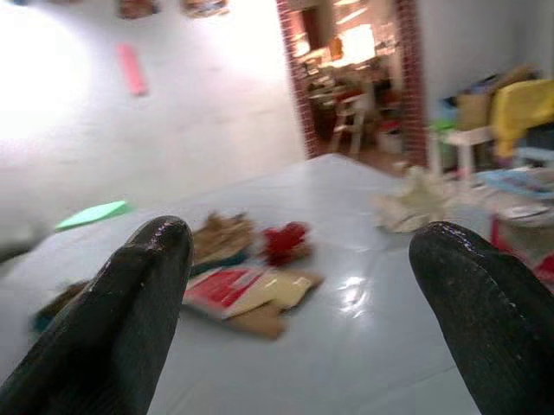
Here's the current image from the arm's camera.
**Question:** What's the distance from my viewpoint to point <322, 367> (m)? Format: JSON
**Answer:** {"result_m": 0.290}

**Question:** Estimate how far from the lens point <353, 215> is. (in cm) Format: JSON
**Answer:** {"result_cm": 56.0}

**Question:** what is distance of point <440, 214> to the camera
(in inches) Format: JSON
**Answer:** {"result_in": 17.9}

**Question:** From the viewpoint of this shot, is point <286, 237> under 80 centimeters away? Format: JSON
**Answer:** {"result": true}

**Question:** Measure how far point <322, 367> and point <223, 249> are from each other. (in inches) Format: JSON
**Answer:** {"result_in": 10.1}

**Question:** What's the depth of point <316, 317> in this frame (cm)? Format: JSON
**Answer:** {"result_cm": 34.9}

